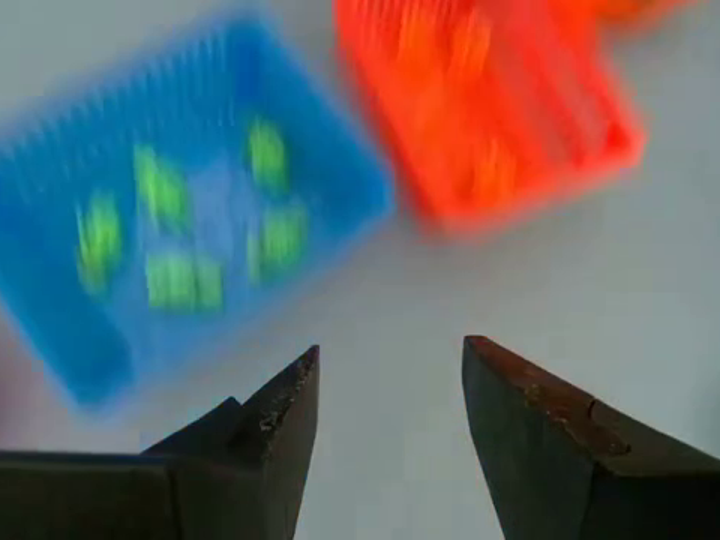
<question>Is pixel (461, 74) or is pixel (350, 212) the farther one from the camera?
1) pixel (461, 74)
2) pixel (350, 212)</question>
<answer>1</answer>
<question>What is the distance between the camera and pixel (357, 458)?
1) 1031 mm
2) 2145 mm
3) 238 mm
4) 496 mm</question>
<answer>3</answer>
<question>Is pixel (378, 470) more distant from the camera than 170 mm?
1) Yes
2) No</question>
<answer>1</answer>
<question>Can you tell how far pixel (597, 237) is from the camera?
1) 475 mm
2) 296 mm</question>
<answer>2</answer>
